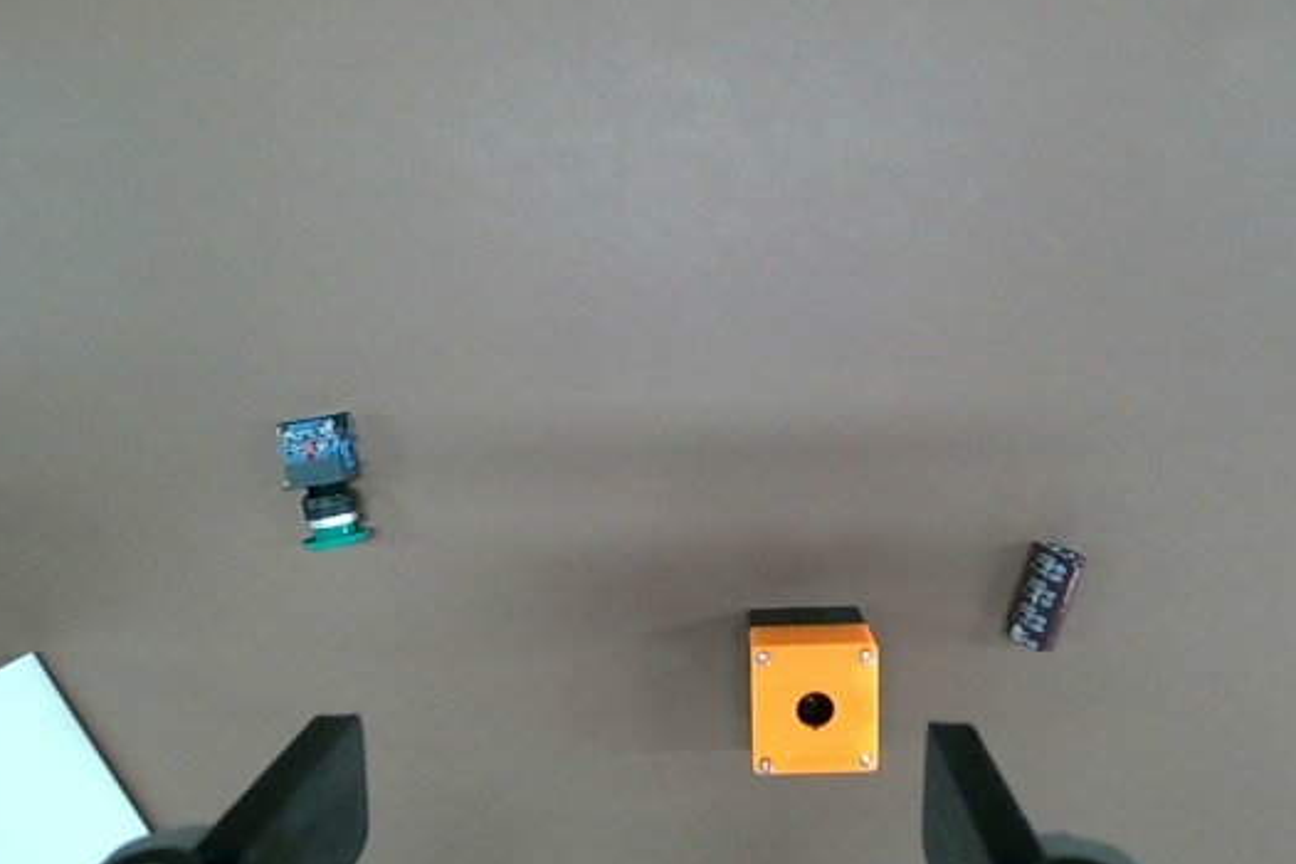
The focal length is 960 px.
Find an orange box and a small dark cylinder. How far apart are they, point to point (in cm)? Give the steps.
Orange box: at (813, 694), depth ≈ 56.2 cm
Small dark cylinder: at (1045, 593), depth ≈ 57.8 cm
Gap in the image plane ≈ 15.3 cm
Depth gap = 57.8 − 56.2 = 1.6 cm
Distance = √(gap in the image plane² + depth gap²) = √(15.3² + 1.6²) = 15.4 cm
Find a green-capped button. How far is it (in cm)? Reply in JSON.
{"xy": [319, 482], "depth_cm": 56.0}
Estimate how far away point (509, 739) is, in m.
0.61
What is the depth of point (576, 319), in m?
0.58
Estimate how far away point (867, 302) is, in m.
0.58
